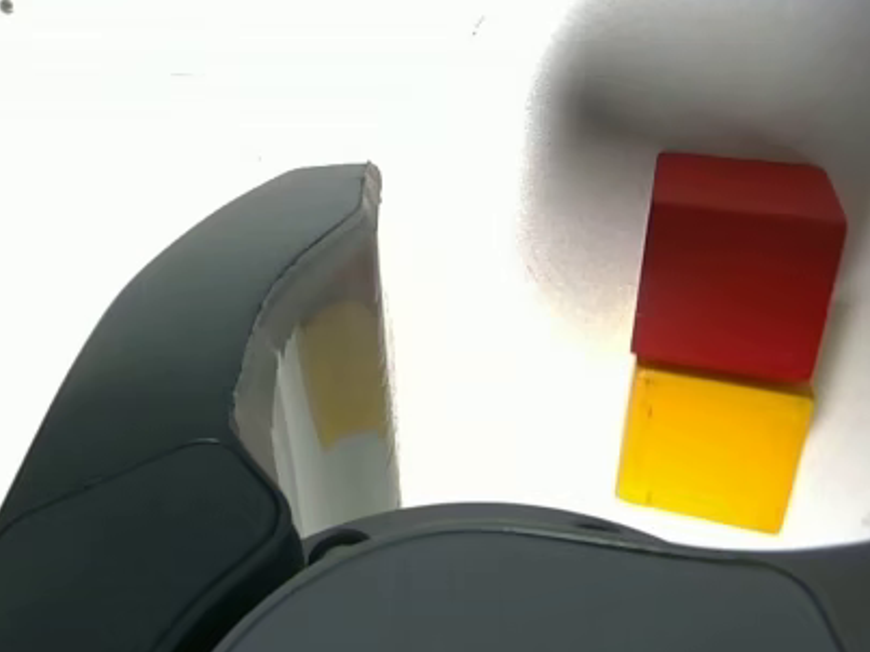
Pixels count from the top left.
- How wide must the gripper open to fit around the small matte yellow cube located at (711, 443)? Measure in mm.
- about 39 mm
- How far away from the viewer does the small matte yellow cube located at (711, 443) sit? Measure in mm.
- about 203 mm
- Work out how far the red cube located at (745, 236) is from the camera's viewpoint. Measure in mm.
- about 182 mm
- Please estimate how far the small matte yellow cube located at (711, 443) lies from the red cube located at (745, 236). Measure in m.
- about 0.054 m
